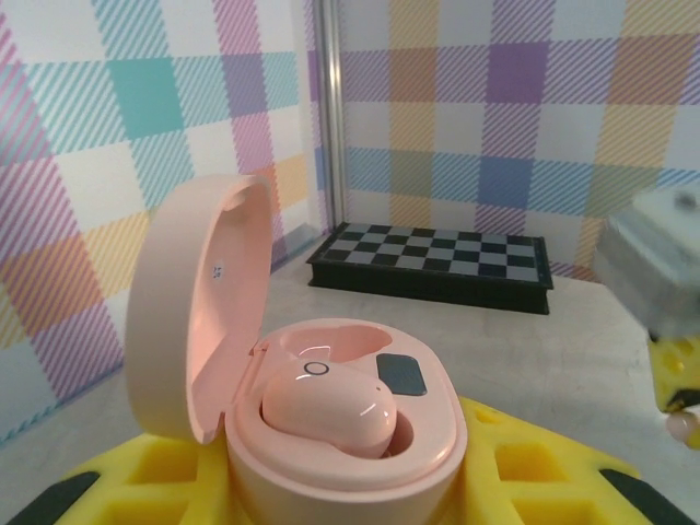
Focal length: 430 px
From the camera, how far is the open pale pink charging case located at (439,436)?
(A) 10.5 centimetres
(B) 6.3 centimetres
(B) 6.3 centimetres
what depth is the surface at (494,240) at
(A) 124.6 centimetres
(B) 23.7 centimetres
(C) 41.2 centimetres
(D) 71.6 centimetres
(D) 71.6 centimetres
Next: depth of the surface at (608,194) minus depth of the surface at (371,370).
(A) 121.3 centimetres
(B) 173.8 centimetres
(C) 84.7 centimetres
(D) 59.1 centimetres
(D) 59.1 centimetres
closest to cam between the surface at (135,86) and the surface at (19,498)?
(A) the surface at (19,498)
(B) the surface at (135,86)
(A) the surface at (19,498)
Give the depth of the surface at (141,176) relative to the camera.
(A) 53.8 centimetres
(B) 188.1 centimetres
(C) 100.6 centimetres
(D) 28.8 centimetres
(A) 53.8 centimetres
